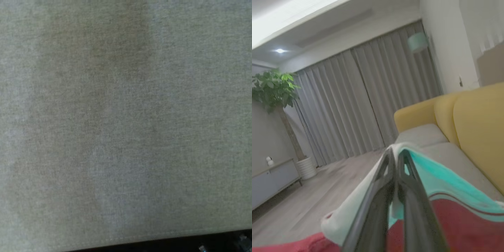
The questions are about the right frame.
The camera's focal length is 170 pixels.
the potted plant at 272,91 depth value: 3.09 m.
front-most of pixel 483,70, pixel 346,72: Pixel 483,70.
lens-to-pixel 305,78 distance: 3.78 m.
pixel 273,138 camera distance: 3.16 m.
pixel 308,138 depth estimate: 3.93 m.
